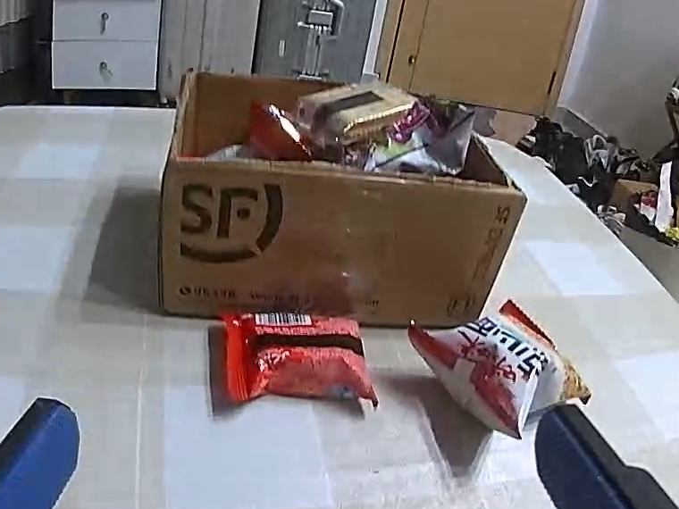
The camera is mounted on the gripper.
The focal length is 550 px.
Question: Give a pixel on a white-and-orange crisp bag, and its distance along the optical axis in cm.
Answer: (497, 371), 27 centimetres

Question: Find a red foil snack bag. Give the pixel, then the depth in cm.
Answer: (296, 367), 29 centimetres

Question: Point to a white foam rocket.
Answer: I can't answer that: there isn't a white foam rocket in the photo.

